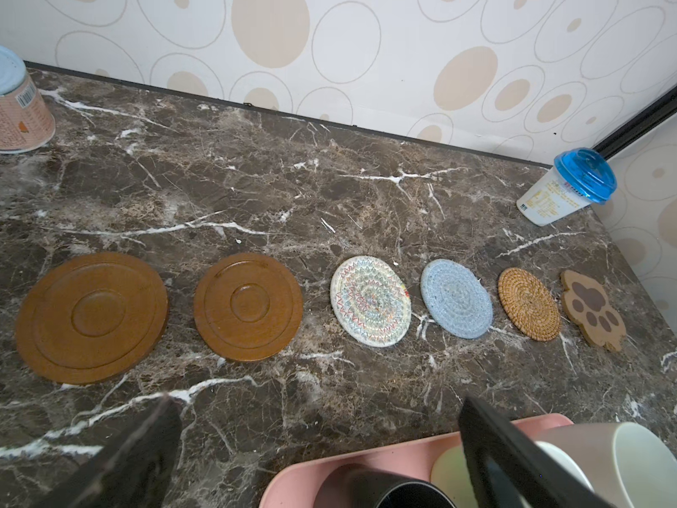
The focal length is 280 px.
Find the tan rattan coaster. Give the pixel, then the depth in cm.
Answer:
(529, 304), 43.9 cm

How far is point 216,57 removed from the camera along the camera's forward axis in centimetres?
39.9

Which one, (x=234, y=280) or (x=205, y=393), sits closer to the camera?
(x=205, y=393)

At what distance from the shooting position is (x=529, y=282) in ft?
1.514

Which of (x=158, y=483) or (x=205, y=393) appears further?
(x=205, y=393)

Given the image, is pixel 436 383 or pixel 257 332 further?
pixel 436 383

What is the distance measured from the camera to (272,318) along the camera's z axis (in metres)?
0.289

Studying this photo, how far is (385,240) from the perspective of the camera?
15.93 inches

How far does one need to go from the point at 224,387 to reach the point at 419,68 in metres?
0.515

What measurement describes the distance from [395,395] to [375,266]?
0.140 meters

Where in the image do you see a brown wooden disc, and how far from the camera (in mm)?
(92, 317), 234 mm

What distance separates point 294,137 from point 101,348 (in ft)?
1.130

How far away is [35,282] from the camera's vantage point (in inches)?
9.25

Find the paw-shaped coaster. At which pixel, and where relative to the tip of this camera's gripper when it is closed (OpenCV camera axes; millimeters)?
(592, 307), offset (413, 31, 390)

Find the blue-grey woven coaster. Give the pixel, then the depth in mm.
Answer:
(456,299), 392 mm

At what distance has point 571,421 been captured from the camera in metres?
0.356

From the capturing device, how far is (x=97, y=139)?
317 mm

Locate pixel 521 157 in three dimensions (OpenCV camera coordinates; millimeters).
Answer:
(425, -212, 694)

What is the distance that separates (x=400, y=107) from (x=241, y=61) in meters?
0.281

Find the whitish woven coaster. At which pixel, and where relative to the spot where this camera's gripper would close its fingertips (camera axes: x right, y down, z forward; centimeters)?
(370, 305), offset (4.3, 0.7, 24.5)

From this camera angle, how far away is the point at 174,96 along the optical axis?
0.387 m

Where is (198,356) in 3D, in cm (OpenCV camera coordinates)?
(-13.1, 8.9, 25.7)
